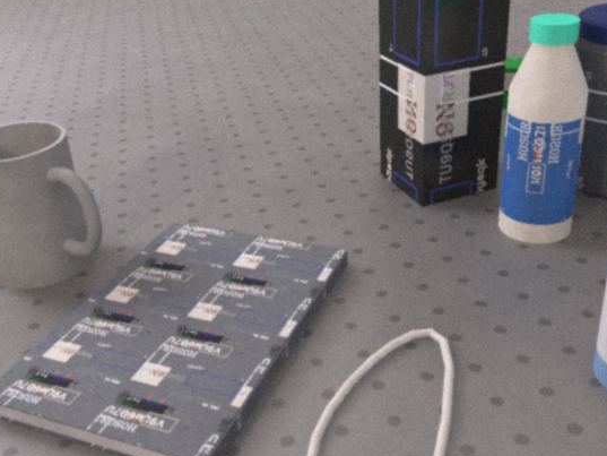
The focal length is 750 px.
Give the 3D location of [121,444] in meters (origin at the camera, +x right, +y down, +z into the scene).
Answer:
(-0.092, 0.109, 0.376)

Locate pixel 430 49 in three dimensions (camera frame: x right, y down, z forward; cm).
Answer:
(9.0, -12.7, 53.3)

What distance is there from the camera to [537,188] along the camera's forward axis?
0.52 m

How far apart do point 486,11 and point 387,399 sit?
294 millimetres

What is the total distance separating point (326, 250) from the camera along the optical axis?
0.52m

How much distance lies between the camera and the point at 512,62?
2.506 ft

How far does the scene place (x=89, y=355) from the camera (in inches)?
16.97

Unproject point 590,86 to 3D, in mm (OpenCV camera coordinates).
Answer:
(211, -104, 554)

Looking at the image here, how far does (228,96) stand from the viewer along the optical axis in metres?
0.86

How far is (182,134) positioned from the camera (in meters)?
0.76

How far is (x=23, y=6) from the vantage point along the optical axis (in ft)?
4.55

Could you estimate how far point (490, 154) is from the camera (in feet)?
1.96

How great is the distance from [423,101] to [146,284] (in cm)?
24.0

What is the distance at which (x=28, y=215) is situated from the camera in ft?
1.63
